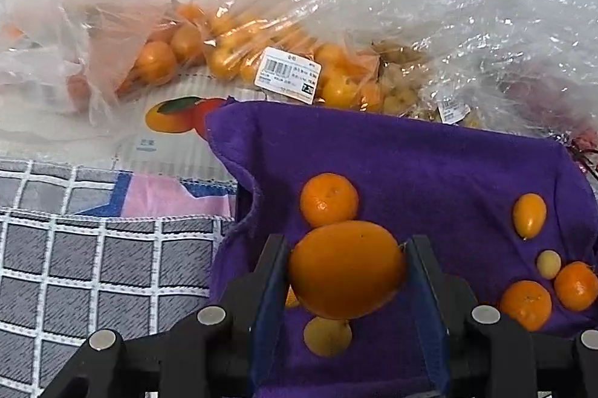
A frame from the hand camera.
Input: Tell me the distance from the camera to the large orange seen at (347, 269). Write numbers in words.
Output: Ten centimetres
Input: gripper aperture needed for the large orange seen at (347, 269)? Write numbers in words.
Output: Three centimetres
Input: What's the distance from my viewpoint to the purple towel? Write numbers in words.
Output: Thirty-two centimetres
